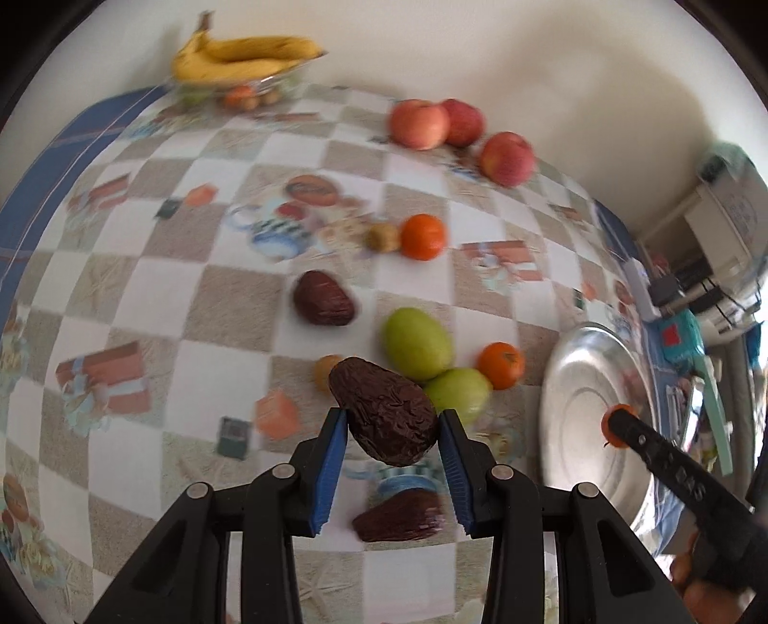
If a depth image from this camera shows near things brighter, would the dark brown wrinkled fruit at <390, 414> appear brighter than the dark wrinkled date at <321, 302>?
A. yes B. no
A.
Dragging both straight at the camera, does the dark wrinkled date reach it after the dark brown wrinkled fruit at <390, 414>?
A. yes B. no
A.
